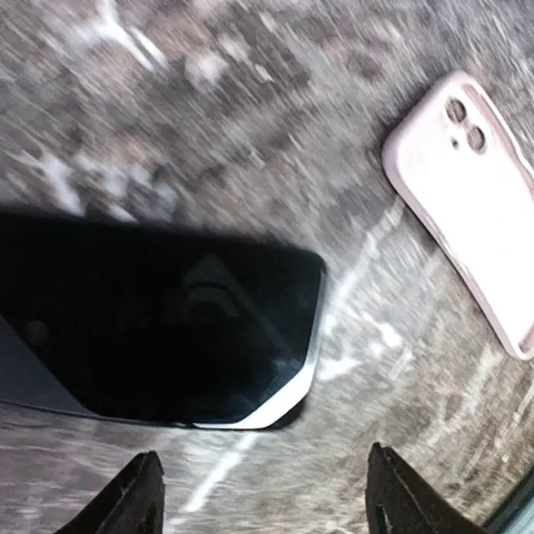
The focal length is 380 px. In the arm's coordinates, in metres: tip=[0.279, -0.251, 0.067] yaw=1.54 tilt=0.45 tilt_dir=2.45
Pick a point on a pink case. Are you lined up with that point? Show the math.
Pink case: at (477, 195)
Going straight down, the gripper lands at: (227, 403)
Offset right in the picture ≈ 0.127 m
Offset up in the picture ≈ 0.084 m
Picture right, in the arm's axes = (cos(yaw), sin(yaw)) = (cos(1.54), sin(1.54)) = (0.031, 1.000)
Picture up, in the arm's axes = (-sin(yaw), cos(yaw)) = (-1.000, 0.031)
Move = offset right * picture right + offset up * picture up = 0.127 * (0.031, 1.000) + 0.084 * (-1.000, 0.031) = (-0.080, 0.130) m
Goal = tip + move = (0.279, -0.251) + (-0.080, 0.130) = (0.199, -0.121) m
Distance to move = sqrt((-0.080)^2 + 0.130^2) = 0.153 m
Lined up (within 0.02 m)? 0.153 >= 0.02, so no
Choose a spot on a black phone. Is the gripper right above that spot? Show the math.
Black phone: at (121, 322)
Going straight down, the gripper lands at: (227, 403)
Offset right in the picture ≈ -0.037 m
Offset up in the picture ≈ 0.035 m
Picture right, in the arm's axes = (cos(yaw), sin(yaw)) = (cos(1.54), sin(1.54)) = (0.031, 1.000)
Picture up, in the arm's axes = (-sin(yaw), cos(yaw)) = (-1.000, 0.031)
Move = offset right * picture right + offset up * picture up = -0.037 * (0.031, 1.000) + 0.035 * (-1.000, 0.031) = (-0.036, -0.036) m
Goal = tip + move = (0.279, -0.251) + (-0.036, -0.036) = (0.243, -0.287) m
Distance to move = sqrt((-0.036)^2 + (-0.036)^2) = 0.051 m
Lined up (within 0.02 m)? 0.051 >= 0.02, so no
